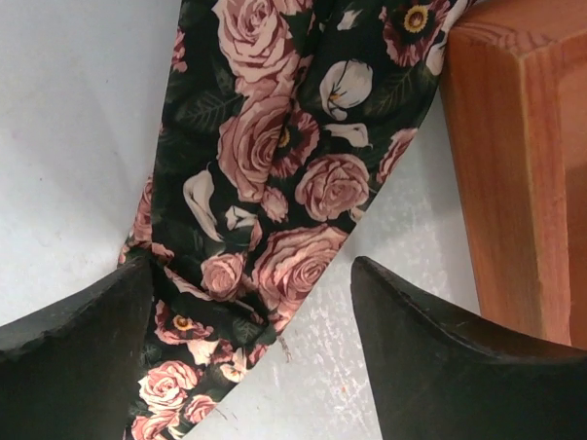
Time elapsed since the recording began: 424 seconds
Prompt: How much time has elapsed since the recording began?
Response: 424 seconds have elapsed since the recording began.

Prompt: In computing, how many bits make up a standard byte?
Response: A standard byte is made up of eight bits.

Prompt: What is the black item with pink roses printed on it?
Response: A piece of floral fabric

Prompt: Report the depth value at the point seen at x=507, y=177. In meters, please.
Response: 0.103 meters

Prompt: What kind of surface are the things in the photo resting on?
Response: They are on a plain, pale grey or whitish surface.

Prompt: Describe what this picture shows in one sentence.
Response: A dark floral cloth lies loosely folded on a pale surface beside a reddish-brown wooden object, with two dark gripper fingers at the lower edge of the view.

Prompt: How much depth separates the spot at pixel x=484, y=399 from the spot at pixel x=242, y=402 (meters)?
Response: 0.129 meters

